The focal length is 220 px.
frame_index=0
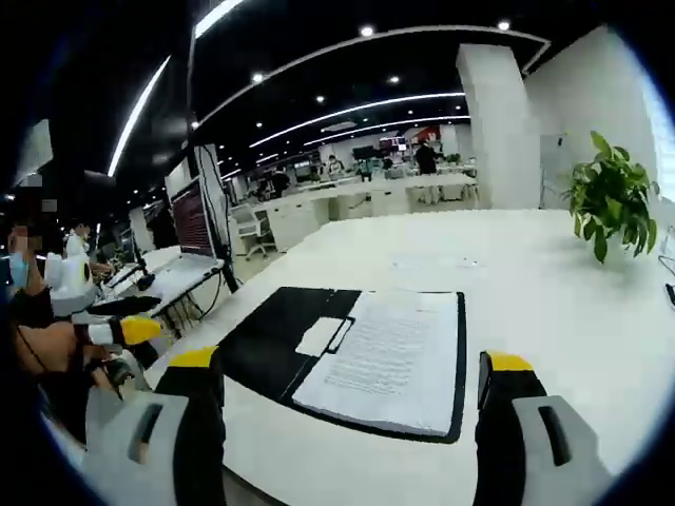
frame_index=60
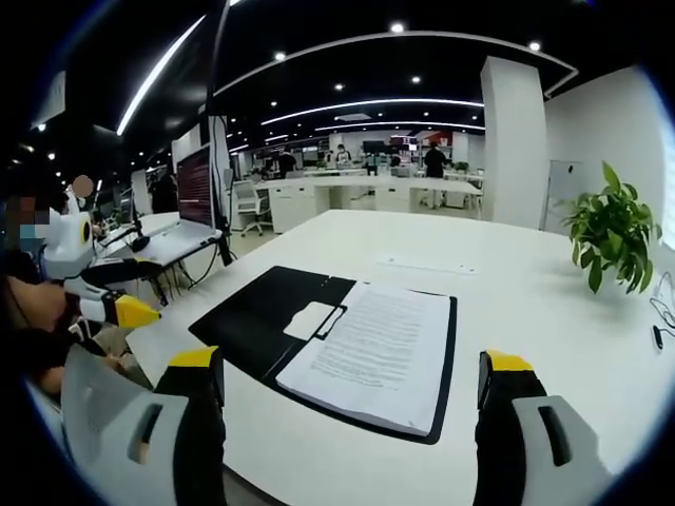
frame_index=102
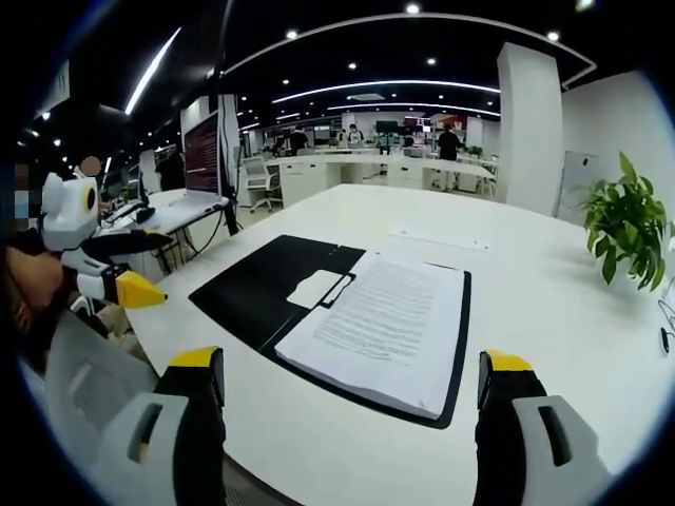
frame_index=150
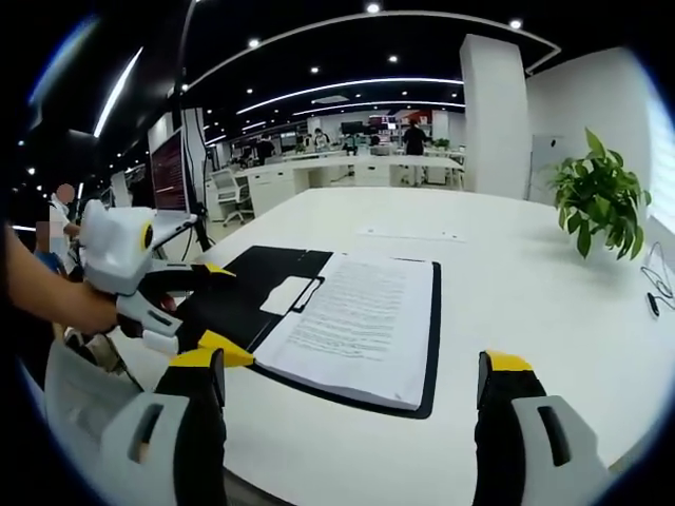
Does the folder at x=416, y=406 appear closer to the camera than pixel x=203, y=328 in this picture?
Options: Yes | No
Yes
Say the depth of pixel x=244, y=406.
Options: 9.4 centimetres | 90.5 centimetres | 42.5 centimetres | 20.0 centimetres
20.0 centimetres
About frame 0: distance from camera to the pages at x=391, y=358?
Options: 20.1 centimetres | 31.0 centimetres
31.0 centimetres
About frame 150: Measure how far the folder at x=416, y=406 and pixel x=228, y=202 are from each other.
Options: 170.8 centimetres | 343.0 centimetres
343.0 centimetres
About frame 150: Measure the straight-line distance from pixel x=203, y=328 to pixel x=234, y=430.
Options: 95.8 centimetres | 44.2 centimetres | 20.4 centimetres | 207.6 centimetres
20.4 centimetres
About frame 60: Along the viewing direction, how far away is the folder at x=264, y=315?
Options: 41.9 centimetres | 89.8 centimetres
41.9 centimetres
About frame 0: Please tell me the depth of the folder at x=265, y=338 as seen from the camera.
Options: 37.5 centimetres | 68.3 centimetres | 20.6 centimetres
37.5 centimetres
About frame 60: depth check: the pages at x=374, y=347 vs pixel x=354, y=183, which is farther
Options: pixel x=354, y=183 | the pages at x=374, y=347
pixel x=354, y=183
